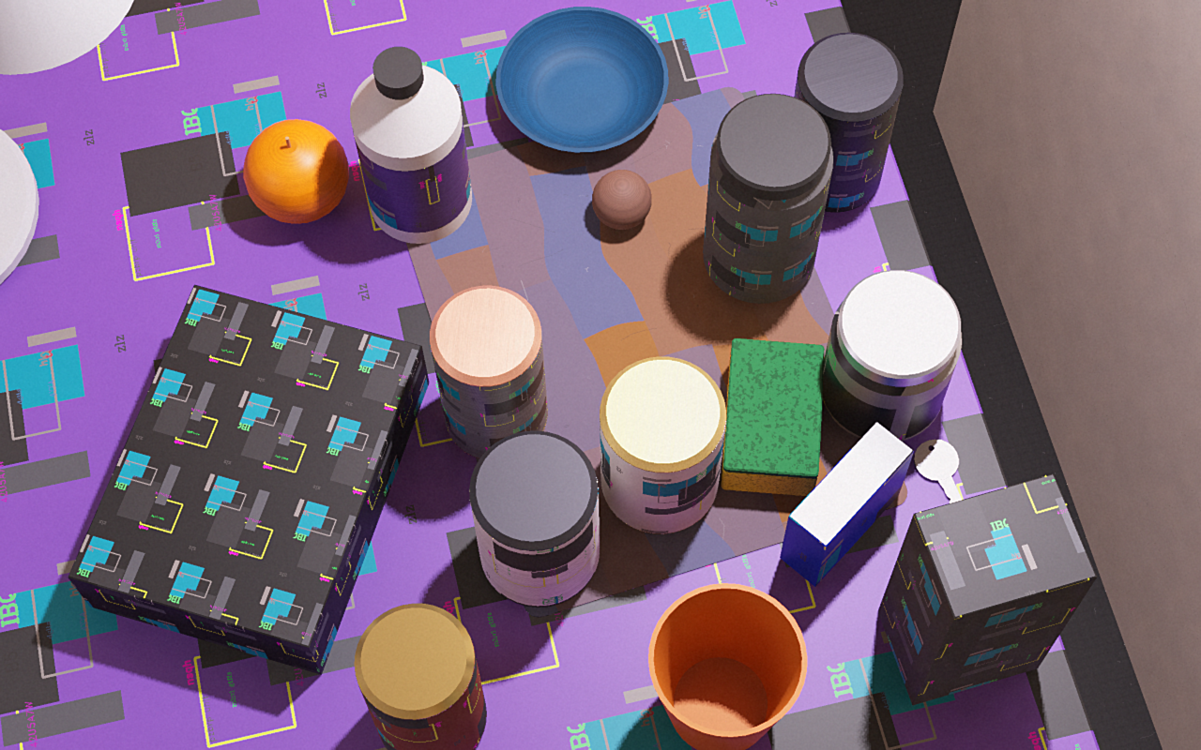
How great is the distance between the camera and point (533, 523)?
3.777 feet

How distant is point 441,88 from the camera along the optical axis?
125.7cm

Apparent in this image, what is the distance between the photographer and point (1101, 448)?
6.587 feet

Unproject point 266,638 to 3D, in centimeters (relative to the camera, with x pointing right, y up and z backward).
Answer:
(-19.6, -15.5, -119.0)

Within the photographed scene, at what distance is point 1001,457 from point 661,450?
106.0 cm

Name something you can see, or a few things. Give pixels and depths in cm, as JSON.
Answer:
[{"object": "box", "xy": [845, 503], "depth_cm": 119.4}, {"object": "bowl", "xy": [582, 79], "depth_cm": 140.2}]

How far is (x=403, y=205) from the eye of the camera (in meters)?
1.308

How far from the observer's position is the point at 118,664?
4.047 feet

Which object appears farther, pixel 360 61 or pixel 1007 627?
pixel 360 61

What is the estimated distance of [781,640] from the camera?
1167 mm

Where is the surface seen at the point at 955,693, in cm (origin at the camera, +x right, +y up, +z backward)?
(21.4, -19.2, -122.2)

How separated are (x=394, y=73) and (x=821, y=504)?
0.364m

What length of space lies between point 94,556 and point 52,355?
179 mm

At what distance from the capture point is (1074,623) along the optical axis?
6.811 ft

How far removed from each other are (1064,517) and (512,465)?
1.019 ft

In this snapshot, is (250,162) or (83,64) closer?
(250,162)

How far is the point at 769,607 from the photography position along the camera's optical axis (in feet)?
3.783

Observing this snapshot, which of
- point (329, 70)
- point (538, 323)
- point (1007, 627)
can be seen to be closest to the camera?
point (1007, 627)
